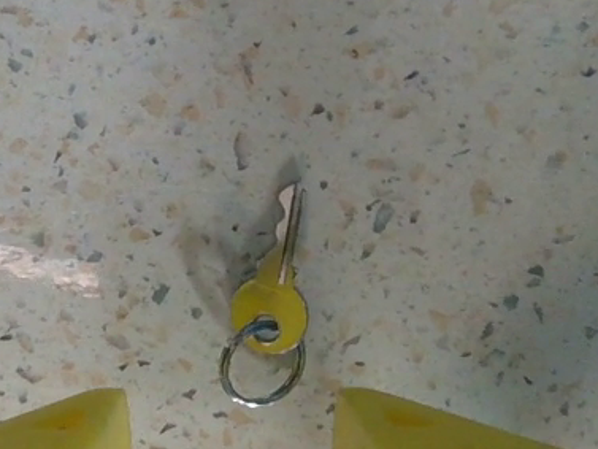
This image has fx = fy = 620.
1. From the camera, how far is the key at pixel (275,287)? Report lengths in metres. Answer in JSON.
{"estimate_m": 0.109}
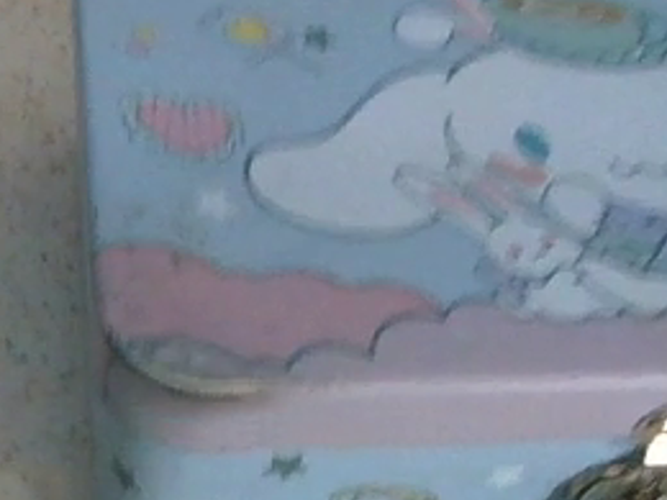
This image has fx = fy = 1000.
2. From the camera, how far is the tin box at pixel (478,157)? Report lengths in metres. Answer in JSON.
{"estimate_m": 0.164}
